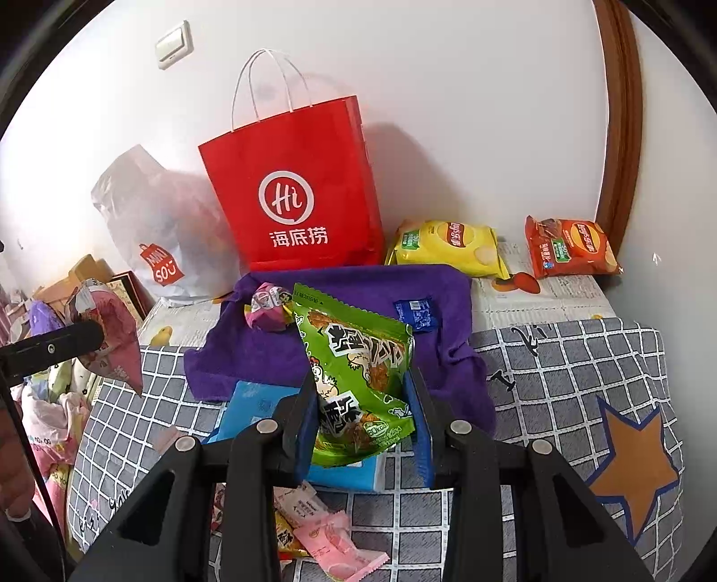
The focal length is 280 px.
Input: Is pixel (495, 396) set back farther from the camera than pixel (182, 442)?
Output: yes
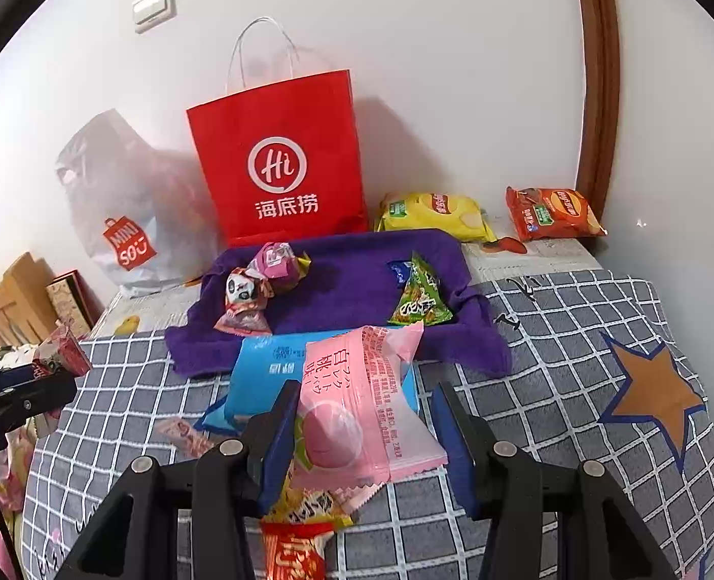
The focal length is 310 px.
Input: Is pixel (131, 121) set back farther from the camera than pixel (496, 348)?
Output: yes
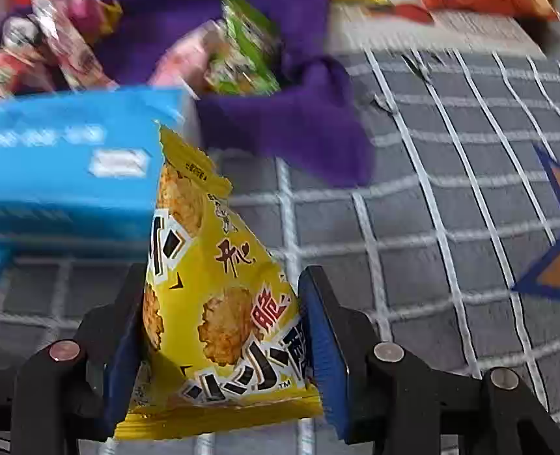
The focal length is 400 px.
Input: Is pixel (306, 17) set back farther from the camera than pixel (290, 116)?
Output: yes
